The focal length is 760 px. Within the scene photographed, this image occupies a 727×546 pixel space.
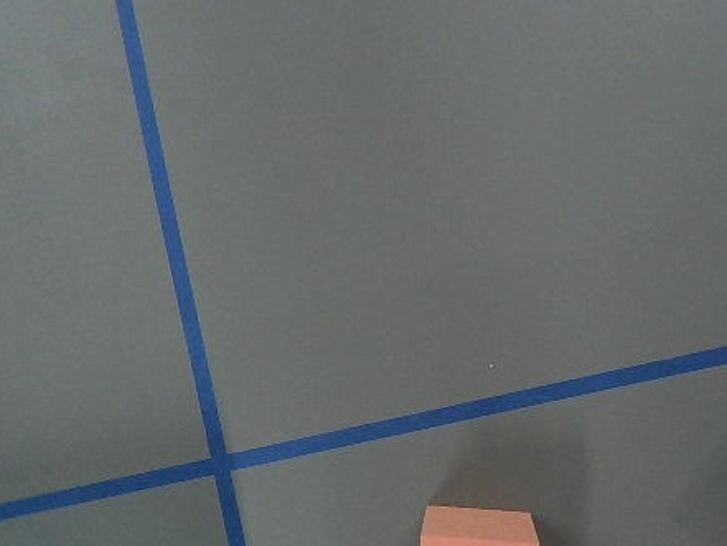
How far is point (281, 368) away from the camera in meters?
0.458

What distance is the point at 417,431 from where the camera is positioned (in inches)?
17.55

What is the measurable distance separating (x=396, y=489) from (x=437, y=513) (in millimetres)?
32

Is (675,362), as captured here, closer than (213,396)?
Yes

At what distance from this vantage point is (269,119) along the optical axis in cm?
46.6

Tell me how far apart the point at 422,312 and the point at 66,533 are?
0.252 metres

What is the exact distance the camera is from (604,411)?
433mm

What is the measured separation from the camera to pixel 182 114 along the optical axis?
18.62 inches

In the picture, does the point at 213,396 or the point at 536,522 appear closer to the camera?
the point at 536,522

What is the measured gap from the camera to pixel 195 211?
46.9 centimetres

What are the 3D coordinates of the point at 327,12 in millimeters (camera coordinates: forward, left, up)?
(465, 21, 156)

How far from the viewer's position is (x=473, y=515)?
1.385ft

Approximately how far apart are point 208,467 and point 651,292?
0.919 feet

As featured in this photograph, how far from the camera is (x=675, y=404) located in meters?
0.427

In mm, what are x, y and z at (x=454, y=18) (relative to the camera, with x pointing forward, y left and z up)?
(455, -54, 151)

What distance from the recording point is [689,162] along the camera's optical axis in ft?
1.421

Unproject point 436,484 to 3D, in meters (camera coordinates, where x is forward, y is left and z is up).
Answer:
(0.443, -0.042, -0.123)

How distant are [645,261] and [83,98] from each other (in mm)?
351

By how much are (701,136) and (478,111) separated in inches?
5.09

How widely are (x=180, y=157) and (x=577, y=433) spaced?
287mm
